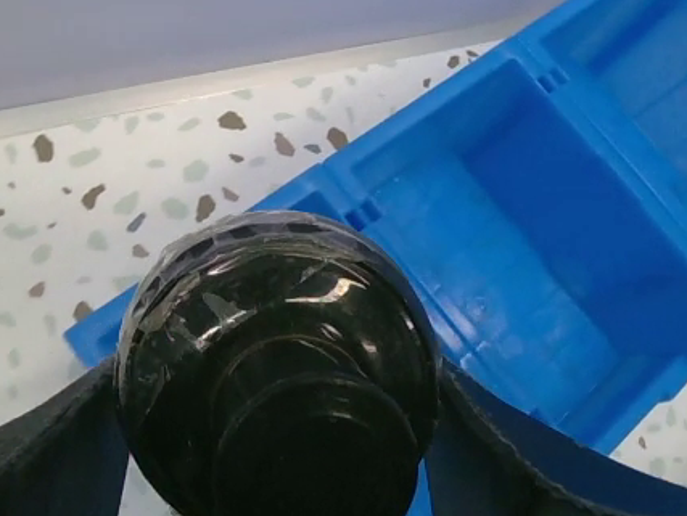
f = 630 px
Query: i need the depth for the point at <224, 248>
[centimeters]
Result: 11.6 cm
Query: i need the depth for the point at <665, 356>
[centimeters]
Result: 42.1 cm
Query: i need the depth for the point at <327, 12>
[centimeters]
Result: 44.9 cm
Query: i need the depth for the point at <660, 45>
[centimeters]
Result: 46.6 cm
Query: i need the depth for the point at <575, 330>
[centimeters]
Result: 45.7 cm
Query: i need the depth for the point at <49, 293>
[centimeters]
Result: 38.3 cm
